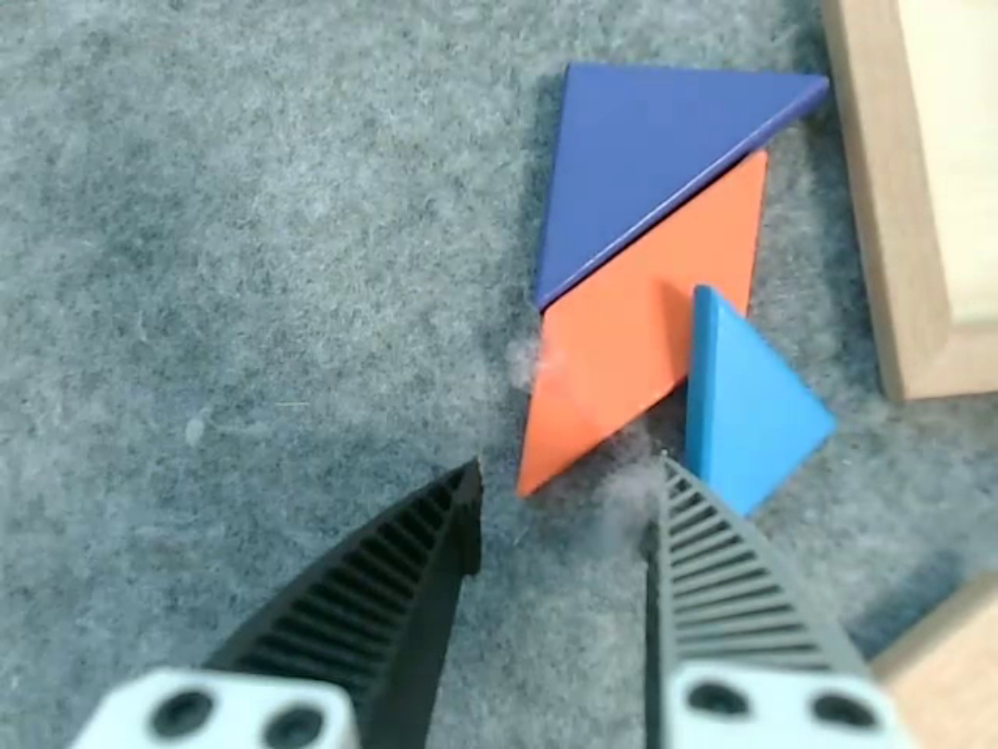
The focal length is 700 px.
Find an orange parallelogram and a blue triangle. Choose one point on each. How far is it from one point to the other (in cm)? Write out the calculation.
Orange parallelogram: pixel (618, 334), depth ≈ 12.5 cm
Blue triangle: pixel (649, 133), depth ≈ 12.8 cm
Gap across the image ≈ 3.7 cm
Depth gap = 12.8 − 12.5 = 0.3 cm
Total distance = √(gap across the image² + depth gap²) = √(3.7² + 0.3²) = 3.7 cm
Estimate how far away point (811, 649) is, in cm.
7.8
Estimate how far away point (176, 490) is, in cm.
14.8
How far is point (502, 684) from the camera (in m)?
0.132
